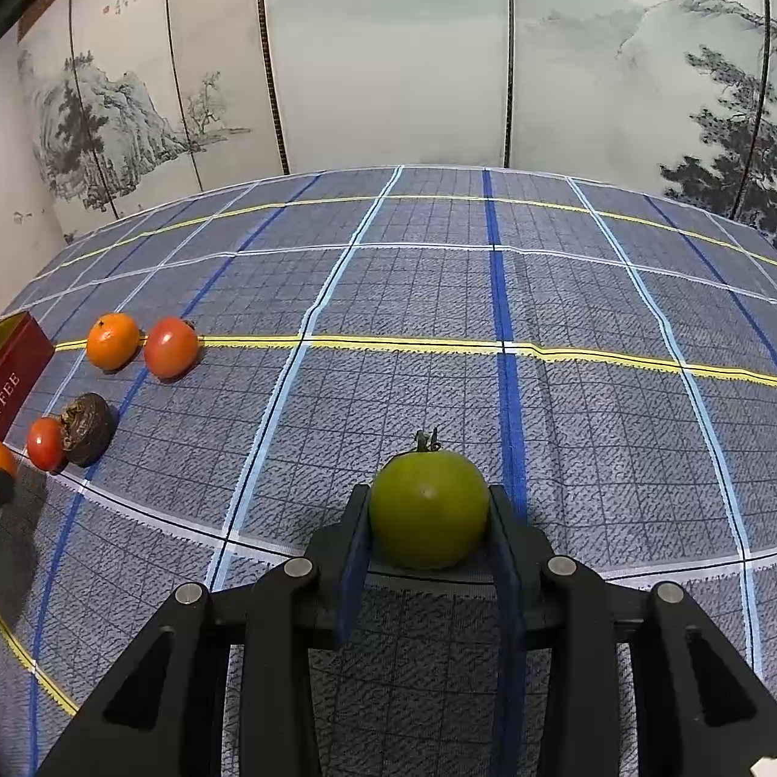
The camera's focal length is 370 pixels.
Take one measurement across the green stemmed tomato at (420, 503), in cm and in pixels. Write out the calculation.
Physical size ≈ 3.6 cm
Edges: (383, 467), (471, 553)
Size in the image = √((471 − 383)² + (553 − 467)²) = 123 px
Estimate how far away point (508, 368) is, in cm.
16.7
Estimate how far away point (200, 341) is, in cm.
19.2
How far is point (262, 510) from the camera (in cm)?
12.6
